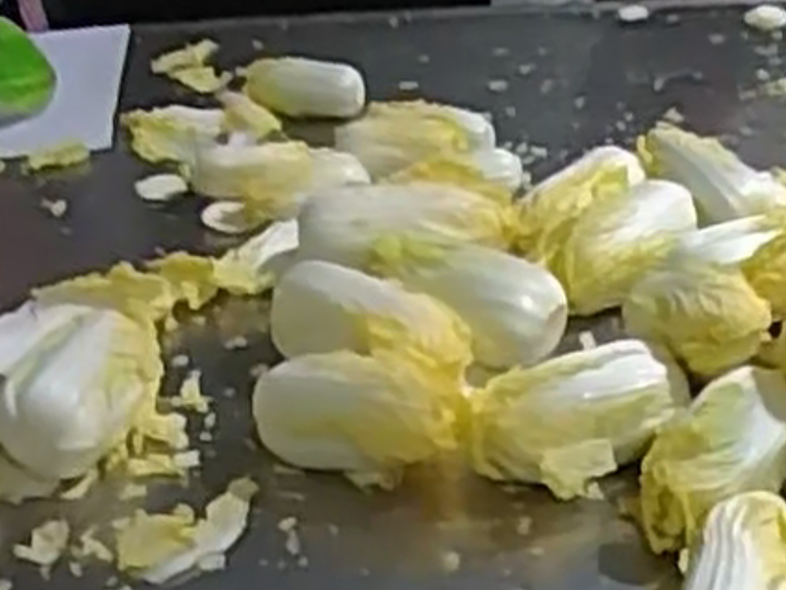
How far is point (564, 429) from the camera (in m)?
0.846
